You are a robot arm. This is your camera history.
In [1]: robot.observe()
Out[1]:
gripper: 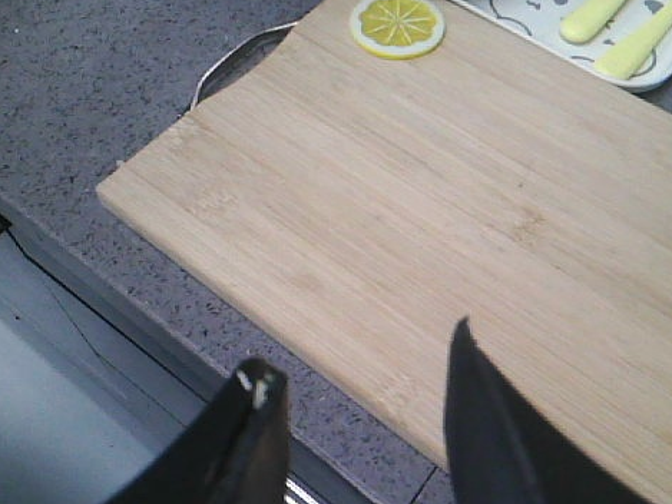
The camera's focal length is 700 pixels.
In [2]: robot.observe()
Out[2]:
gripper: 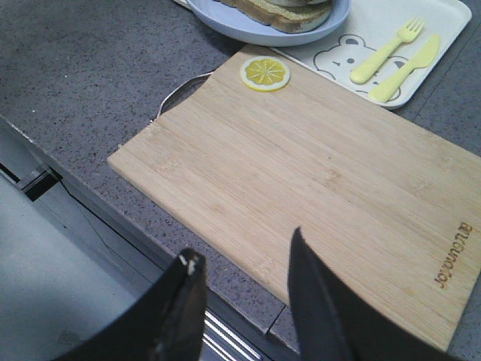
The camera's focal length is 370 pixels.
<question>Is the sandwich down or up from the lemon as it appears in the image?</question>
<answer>up</answer>
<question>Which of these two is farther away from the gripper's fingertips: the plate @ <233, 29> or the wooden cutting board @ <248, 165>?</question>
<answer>plate</answer>
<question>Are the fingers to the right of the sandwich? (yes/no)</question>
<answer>no</answer>
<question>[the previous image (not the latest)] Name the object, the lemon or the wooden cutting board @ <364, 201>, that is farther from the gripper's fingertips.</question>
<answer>lemon</answer>
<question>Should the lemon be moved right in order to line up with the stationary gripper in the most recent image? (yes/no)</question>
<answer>no</answer>
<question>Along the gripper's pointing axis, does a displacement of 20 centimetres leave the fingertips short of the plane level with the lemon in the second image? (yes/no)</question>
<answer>yes</answer>
